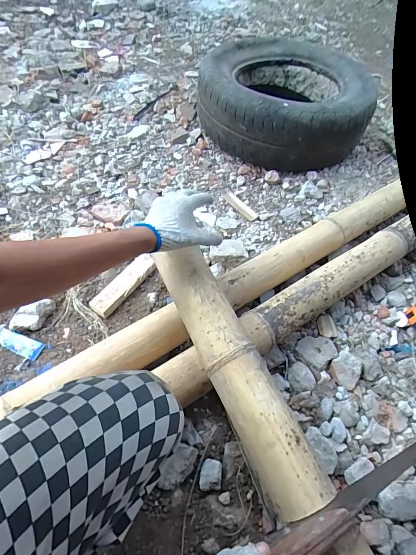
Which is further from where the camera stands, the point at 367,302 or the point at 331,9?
the point at 331,9

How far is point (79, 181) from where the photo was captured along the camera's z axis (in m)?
1.002

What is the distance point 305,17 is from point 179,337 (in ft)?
7.287

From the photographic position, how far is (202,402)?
0.675 meters

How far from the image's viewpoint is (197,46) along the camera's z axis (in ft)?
5.306

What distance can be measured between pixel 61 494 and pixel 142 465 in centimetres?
8.1

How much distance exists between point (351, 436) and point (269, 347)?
26.5 centimetres

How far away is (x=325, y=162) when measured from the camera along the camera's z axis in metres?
1.132

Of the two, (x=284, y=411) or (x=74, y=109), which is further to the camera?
(x=74, y=109)

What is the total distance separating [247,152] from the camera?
1.084 meters

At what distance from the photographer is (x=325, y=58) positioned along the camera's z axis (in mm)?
1225

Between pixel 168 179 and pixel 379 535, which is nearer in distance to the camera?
pixel 379 535

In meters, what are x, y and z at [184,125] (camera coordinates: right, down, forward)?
(-0.088, -0.571, 1.217)

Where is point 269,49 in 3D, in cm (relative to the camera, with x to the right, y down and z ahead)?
(24.2, -89.0, 126.3)

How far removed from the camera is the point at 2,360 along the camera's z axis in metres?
0.684

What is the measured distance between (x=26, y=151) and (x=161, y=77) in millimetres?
693

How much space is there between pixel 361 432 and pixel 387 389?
0.411 feet

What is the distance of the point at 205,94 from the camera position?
110.0cm

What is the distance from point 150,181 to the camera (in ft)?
3.389

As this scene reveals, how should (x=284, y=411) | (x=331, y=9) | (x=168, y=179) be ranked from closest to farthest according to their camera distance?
(x=284, y=411) < (x=168, y=179) < (x=331, y=9)

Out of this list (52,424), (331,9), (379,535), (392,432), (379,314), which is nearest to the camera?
(52,424)

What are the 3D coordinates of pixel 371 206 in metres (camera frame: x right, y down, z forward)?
(0.456, -0.199, 0.901)

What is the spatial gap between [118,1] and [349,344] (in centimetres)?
210.3
